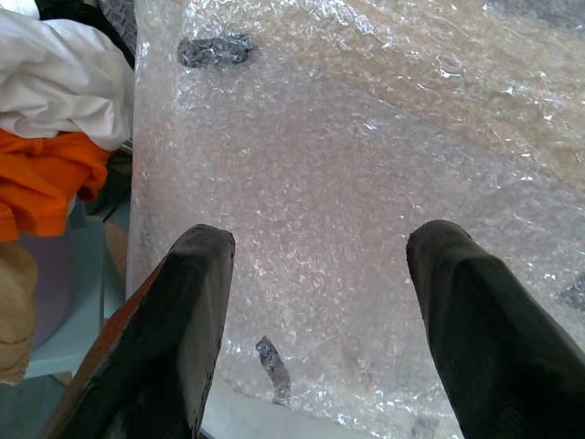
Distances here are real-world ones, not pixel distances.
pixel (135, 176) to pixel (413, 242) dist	25.3 cm.
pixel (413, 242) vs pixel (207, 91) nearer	Pixel (413, 242).
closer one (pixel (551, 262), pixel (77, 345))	Pixel (551, 262).
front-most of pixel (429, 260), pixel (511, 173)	Pixel (429, 260).
